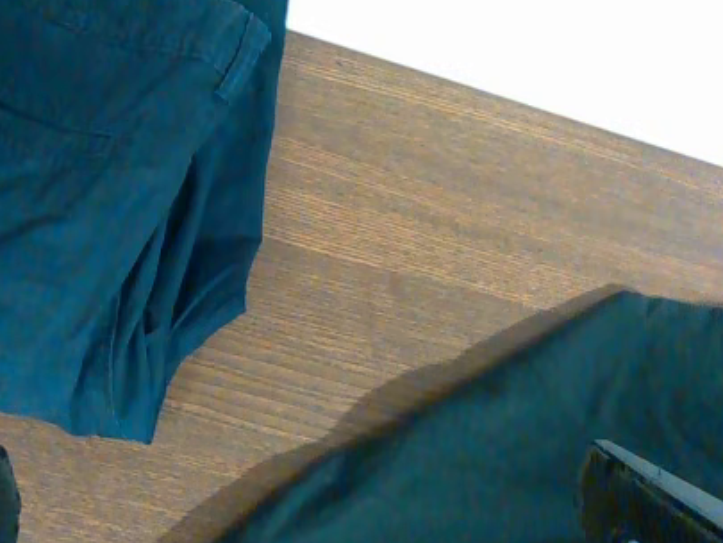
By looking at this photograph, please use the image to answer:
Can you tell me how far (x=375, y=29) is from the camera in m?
0.373

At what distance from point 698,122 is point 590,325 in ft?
0.565

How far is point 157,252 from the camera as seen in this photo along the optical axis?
0.889 feet

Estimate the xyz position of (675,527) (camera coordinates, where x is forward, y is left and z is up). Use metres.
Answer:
(0.076, -0.039, -0.032)

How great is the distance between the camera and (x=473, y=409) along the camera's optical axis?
0.328 m

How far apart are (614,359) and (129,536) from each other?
291 mm

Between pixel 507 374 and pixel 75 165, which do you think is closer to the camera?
pixel 75 165

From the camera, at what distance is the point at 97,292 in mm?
246

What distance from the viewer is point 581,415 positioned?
1.147ft

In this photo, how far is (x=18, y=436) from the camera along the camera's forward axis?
0.255 m

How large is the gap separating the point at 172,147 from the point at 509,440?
23.9 cm

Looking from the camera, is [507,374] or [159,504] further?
[507,374]

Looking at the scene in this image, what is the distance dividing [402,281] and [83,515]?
0.206 m

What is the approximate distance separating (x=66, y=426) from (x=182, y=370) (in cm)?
6.2

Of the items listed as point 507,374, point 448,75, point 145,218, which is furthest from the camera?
point 448,75

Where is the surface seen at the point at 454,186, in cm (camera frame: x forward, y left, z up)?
(37.7, -5.8, 5.4)

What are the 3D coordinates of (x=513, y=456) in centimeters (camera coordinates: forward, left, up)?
(32.8, -8.2, -10.2)

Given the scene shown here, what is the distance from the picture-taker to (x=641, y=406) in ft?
1.195

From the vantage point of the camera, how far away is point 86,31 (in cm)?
29.5

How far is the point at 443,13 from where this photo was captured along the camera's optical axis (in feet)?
1.172

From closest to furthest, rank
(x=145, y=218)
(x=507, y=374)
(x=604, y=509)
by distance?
1. (x=604, y=509)
2. (x=145, y=218)
3. (x=507, y=374)

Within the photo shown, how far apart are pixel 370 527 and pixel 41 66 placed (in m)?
0.288
